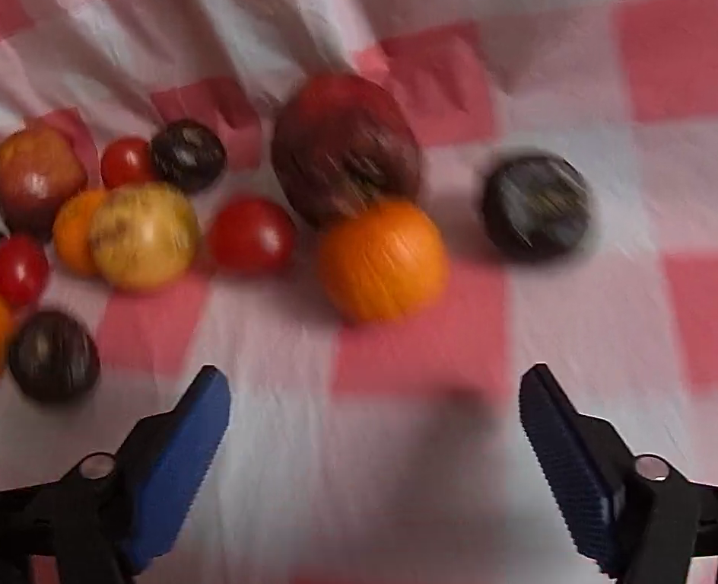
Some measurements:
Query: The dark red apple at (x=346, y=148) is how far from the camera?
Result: around 5.6 in
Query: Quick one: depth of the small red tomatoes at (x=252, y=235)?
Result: around 6.4 in
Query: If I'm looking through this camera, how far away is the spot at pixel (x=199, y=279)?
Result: around 7.4 in
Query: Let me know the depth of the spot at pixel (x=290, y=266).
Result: around 7.1 in
